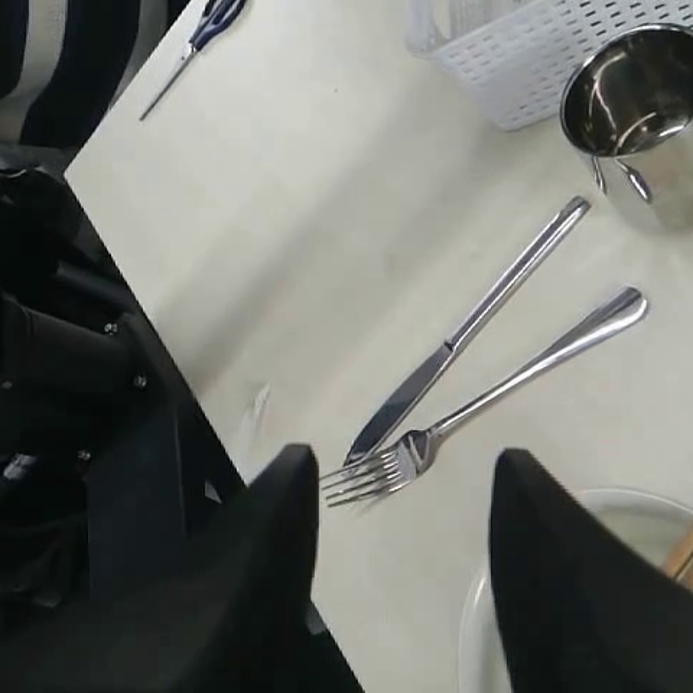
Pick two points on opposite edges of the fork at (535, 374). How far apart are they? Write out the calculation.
Physical span ≈ 21.3 cm
Edge pixels: (328, 503), (647, 305)
Apparent span = √((647 - 328)² + (503 - 305)²) = 375 px
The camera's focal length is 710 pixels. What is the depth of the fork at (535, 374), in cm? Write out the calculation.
Depth = focal length × physical span / apparent span = 710 × 21.3 / 375 = 40.3 cm
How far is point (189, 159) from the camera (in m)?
0.66
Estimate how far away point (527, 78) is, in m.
0.41
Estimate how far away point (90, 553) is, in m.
0.53
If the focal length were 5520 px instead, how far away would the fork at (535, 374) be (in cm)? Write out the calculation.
Depth = focal length × physical span / apparent span = 5520 × 21.3 / 375 = 313.5 cm
